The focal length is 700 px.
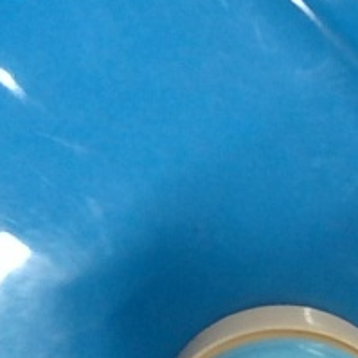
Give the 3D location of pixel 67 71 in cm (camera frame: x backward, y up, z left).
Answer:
(-17.0, 2.5, 2.6)

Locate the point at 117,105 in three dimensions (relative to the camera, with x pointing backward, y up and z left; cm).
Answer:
(-16.9, 1.8, 1.4)

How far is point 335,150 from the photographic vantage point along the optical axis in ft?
0.536

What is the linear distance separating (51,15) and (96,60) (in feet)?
0.048

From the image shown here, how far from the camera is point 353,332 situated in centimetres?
16.2

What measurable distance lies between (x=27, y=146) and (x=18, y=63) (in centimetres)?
2.0

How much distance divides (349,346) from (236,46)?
0.074 metres

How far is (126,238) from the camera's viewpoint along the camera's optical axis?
172 millimetres

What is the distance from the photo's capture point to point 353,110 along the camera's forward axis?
0.162m

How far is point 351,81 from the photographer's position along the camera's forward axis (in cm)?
16.1

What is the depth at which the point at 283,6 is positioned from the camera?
161mm

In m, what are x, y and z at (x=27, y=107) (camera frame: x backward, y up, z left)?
(-0.172, 0.017, 0.035)

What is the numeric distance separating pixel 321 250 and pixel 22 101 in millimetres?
80

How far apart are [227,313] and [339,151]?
4.8cm

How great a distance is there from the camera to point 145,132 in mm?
169

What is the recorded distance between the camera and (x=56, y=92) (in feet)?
0.559

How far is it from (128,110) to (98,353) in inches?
2.38

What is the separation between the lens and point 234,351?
153 mm
